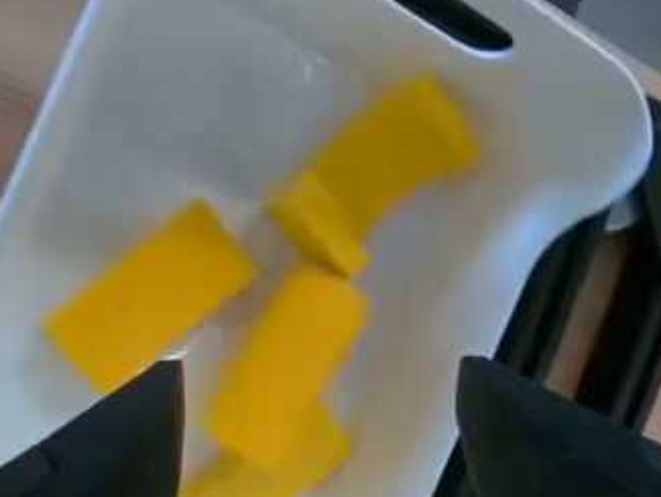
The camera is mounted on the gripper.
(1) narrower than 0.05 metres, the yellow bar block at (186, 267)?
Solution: Yes
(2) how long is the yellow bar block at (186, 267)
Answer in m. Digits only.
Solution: 0.061
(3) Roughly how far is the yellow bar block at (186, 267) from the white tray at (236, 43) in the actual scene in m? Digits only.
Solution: 0.074
